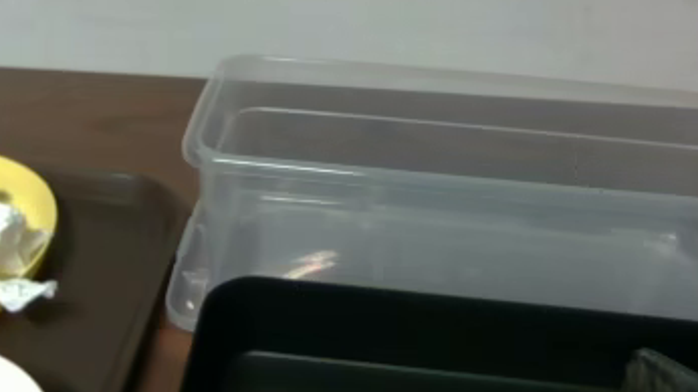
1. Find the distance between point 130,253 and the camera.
Around 14.8 in.
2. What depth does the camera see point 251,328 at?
I'd estimate 12.6 in.
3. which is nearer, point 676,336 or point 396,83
It looks like point 676,336 is nearer.
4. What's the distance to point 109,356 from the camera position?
About 12.2 in.
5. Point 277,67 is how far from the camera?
Around 15.4 in.
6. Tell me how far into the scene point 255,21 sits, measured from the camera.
Somewhere near 22.9 in.
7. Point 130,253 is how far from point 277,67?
That's roughly 5.6 in.
